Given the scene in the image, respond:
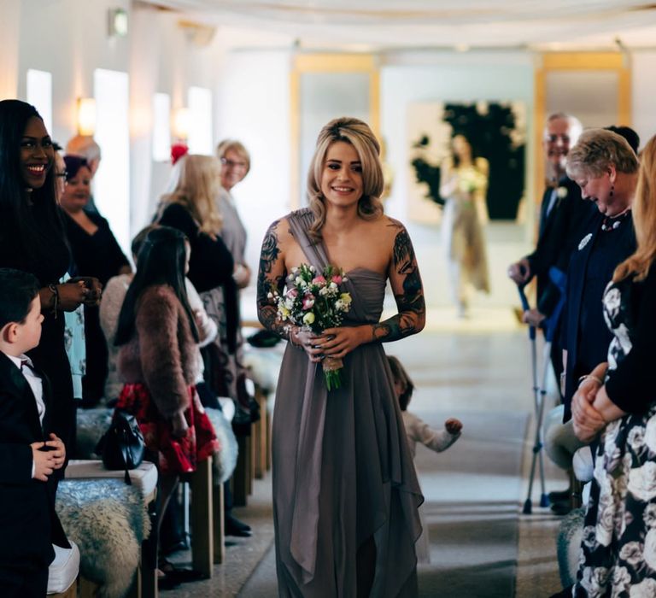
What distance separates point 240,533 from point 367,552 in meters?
2.22

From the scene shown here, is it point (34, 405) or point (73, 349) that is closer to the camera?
point (34, 405)

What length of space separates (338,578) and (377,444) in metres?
0.48

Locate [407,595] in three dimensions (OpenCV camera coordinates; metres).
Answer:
(0.28, 1.05, 4.49)

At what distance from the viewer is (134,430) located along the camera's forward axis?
479 cm

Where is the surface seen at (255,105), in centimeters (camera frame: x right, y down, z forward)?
(-106, -283, 1844)

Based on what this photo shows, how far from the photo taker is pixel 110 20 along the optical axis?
11.4 meters

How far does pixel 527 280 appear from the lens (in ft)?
23.5

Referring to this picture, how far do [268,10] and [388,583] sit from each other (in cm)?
978

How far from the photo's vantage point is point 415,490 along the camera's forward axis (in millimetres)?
4469

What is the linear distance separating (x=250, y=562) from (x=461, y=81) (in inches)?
524

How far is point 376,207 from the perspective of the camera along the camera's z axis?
176 inches

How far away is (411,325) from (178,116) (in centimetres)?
1028

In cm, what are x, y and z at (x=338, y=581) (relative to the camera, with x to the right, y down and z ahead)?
(4, 97, 434)

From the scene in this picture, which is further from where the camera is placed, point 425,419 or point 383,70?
point 383,70

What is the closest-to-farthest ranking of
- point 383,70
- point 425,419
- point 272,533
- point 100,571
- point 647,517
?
point 647,517 → point 100,571 → point 272,533 → point 425,419 → point 383,70

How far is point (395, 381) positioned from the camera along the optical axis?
18.0ft

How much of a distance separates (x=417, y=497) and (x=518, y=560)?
6.30 feet

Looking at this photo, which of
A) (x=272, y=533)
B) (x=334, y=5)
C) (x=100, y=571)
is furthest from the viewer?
(x=334, y=5)

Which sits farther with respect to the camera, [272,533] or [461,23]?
[461,23]

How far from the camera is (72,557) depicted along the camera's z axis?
158 inches

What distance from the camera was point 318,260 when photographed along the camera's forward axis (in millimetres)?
4359

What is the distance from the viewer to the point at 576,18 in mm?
14336
